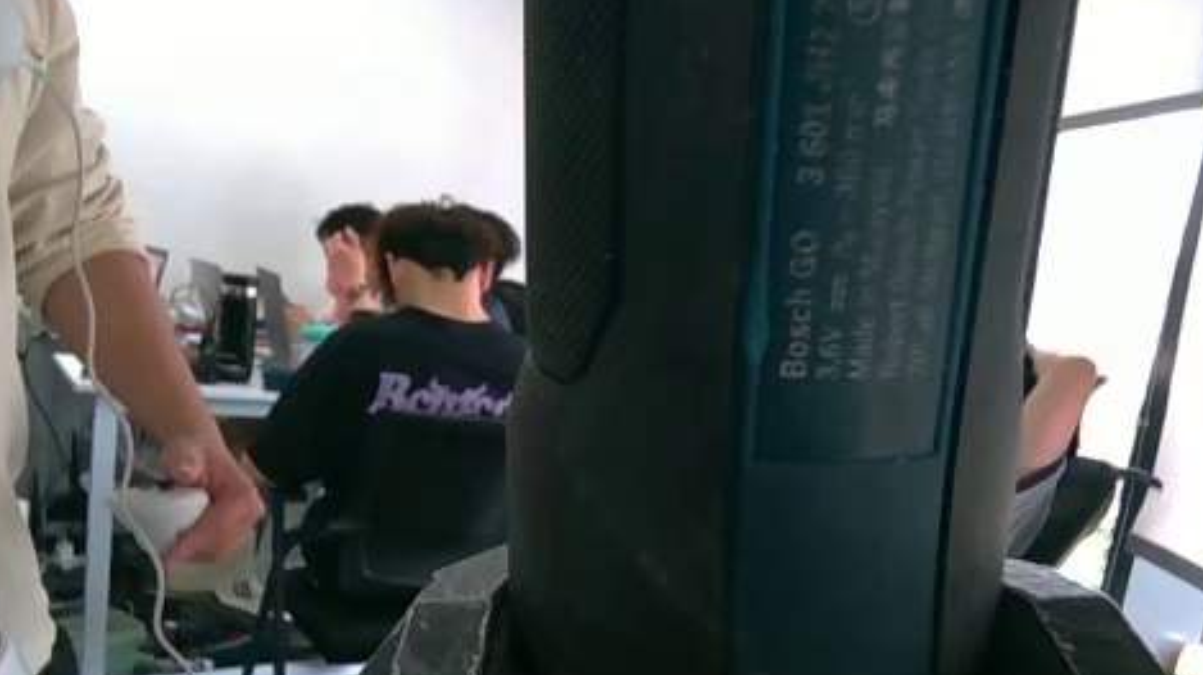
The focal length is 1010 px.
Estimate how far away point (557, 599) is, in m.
0.07
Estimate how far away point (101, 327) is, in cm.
83.5
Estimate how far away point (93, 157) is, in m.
0.82
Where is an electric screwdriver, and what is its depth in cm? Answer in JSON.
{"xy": [796, 55], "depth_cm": 5.7}
